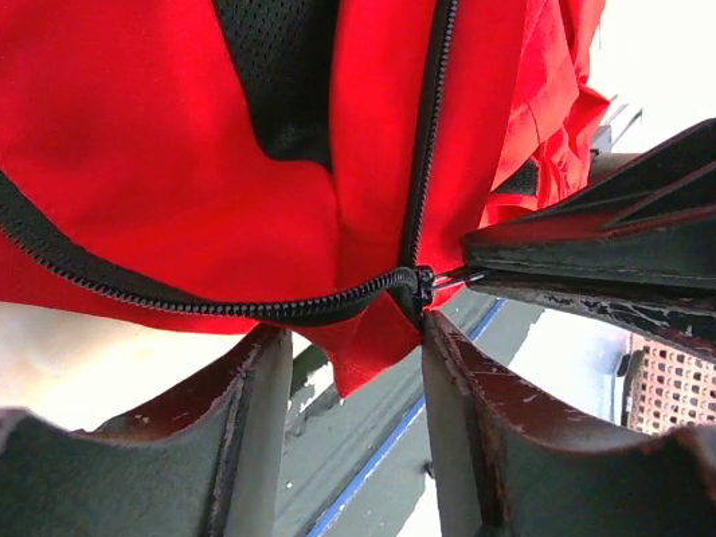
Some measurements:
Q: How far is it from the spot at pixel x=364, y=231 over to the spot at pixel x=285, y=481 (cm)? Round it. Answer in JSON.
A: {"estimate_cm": 10}
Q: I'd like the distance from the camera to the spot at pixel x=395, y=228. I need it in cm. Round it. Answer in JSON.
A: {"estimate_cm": 14}
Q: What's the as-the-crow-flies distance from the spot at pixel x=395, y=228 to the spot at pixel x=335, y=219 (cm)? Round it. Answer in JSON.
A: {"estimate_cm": 2}
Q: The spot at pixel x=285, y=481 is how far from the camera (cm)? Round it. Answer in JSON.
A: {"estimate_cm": 19}
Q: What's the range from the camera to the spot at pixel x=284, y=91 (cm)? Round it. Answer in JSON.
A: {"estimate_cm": 14}
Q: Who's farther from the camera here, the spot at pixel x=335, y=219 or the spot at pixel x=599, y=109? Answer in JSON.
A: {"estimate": "spot at pixel x=599, y=109"}
